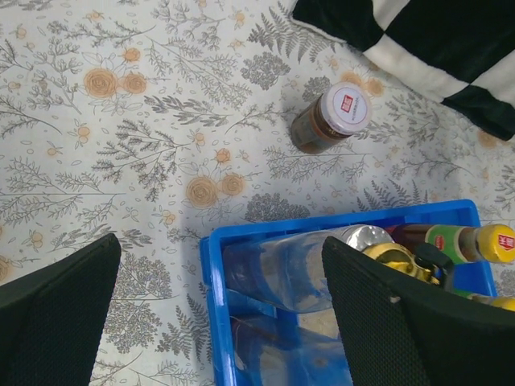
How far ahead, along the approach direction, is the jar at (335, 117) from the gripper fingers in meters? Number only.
0.236
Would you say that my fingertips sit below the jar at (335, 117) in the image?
yes
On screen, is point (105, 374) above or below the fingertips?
below
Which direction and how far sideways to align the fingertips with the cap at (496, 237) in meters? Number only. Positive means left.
-0.228
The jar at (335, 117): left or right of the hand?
right
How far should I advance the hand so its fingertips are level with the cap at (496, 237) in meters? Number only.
0.077
